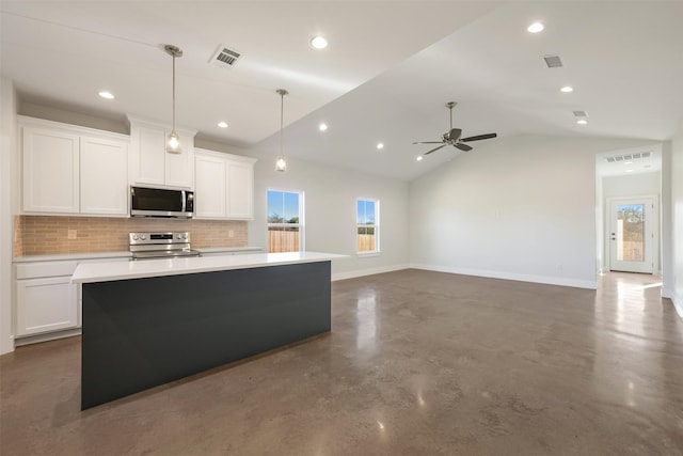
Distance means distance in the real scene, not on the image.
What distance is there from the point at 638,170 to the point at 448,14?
9078 millimetres

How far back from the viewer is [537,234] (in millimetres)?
6809

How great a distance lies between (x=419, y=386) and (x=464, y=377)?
17.9 inches

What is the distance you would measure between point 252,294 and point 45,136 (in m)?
3.07

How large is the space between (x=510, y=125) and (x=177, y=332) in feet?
22.5

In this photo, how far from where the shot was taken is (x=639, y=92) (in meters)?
3.50

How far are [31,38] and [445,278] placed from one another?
7.77 meters

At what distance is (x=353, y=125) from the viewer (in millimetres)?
5426

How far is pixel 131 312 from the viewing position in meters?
2.28

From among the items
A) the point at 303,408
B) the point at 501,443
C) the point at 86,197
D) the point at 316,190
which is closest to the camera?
the point at 501,443

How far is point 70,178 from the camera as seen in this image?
351 centimetres

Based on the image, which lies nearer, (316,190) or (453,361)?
(453,361)

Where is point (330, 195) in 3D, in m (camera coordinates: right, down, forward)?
(-0.27, -0.77, 7.04)

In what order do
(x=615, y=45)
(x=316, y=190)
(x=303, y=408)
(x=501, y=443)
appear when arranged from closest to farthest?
(x=501, y=443) → (x=303, y=408) → (x=615, y=45) → (x=316, y=190)

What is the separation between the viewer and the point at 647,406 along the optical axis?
2121 mm

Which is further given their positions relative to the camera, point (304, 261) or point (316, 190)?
point (316, 190)

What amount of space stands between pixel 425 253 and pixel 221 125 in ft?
22.2

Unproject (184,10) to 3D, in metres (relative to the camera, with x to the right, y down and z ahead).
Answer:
(-1.08, -1.50, 2.01)

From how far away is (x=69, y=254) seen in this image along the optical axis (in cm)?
348

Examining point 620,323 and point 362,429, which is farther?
point 620,323

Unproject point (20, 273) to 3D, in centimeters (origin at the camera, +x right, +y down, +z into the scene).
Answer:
(-337, 48, 307)

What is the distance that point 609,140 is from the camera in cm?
580

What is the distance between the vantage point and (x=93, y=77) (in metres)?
2.96
